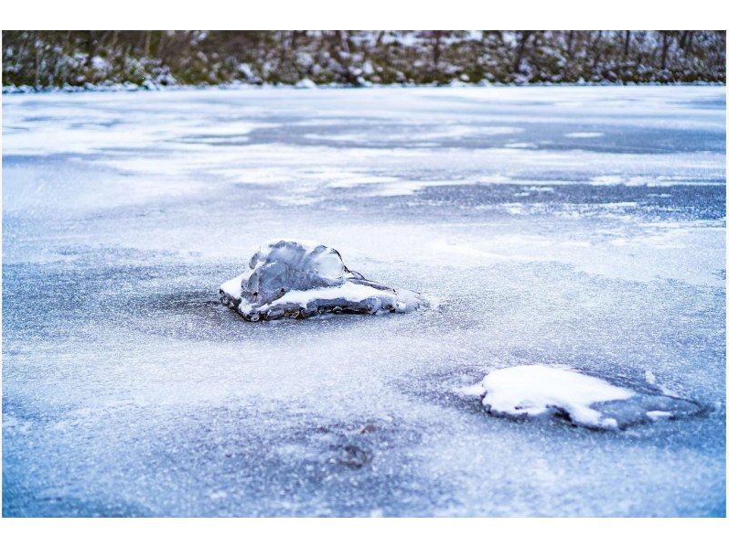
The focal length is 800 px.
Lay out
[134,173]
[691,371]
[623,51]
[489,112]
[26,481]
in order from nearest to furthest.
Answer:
[26,481]
[691,371]
[134,173]
[489,112]
[623,51]

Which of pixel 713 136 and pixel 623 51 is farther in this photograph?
pixel 623 51

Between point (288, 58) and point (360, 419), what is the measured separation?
644 inches

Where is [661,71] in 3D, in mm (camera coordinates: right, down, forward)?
(6876, -4665, 18504)

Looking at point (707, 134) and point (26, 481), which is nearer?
point (26, 481)

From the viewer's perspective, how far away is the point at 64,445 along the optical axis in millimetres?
2464

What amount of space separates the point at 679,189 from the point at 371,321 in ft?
13.2

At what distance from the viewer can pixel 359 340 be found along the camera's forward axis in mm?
3326

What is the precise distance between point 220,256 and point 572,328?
2221 millimetres

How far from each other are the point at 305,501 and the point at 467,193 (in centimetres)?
486

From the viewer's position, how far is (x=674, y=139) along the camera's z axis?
9.63m

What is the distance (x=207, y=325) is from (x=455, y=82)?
16775mm

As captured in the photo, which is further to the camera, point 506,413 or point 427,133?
point 427,133

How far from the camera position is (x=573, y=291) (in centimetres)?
396

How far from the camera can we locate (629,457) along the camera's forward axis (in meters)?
2.29

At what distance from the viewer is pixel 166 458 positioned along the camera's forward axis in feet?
7.70

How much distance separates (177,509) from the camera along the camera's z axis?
208 cm

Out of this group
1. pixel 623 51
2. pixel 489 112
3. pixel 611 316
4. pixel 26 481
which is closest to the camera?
pixel 26 481

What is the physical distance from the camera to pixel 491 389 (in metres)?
2.73

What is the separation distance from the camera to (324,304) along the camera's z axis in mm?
3672

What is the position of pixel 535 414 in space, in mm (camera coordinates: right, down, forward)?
(543, 449, 2539)

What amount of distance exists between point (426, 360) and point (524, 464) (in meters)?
0.88

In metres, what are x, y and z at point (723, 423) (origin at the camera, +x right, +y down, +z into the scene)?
(1.13, 0.47, 2.52)
